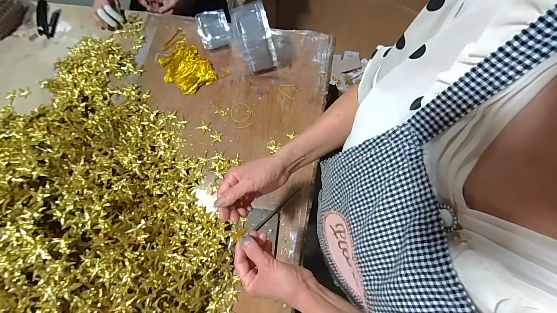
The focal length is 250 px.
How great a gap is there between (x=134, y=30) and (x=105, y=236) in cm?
60.5

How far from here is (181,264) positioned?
1.663 feet

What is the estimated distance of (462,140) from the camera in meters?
0.178

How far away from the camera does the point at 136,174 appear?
1.899 ft

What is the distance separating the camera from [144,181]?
1.900 feet

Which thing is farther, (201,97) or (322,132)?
(201,97)

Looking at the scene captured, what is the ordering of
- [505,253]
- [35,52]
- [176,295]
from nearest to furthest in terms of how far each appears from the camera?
[505,253] < [176,295] < [35,52]

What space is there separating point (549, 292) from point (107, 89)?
0.876 m

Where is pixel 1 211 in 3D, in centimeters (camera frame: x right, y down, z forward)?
(-47.8, 9.5, 43.6)

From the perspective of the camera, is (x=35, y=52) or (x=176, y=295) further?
(x=35, y=52)

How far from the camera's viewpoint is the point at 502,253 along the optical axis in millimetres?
158

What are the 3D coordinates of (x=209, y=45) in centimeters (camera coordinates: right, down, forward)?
(-19.2, -31.1, 70.6)

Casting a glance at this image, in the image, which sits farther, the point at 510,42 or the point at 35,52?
the point at 35,52

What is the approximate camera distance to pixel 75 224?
481 millimetres

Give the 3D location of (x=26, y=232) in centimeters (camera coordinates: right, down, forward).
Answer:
(-42.5, 12.7, 42.7)

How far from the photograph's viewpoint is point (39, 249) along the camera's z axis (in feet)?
1.365

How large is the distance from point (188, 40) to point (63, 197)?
510mm

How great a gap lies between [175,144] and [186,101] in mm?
127

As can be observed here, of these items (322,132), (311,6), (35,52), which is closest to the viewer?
(322,132)

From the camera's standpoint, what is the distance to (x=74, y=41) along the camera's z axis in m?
0.767

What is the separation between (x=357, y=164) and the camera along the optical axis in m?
0.247

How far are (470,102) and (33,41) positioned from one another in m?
1.101

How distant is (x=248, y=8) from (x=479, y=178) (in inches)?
23.95
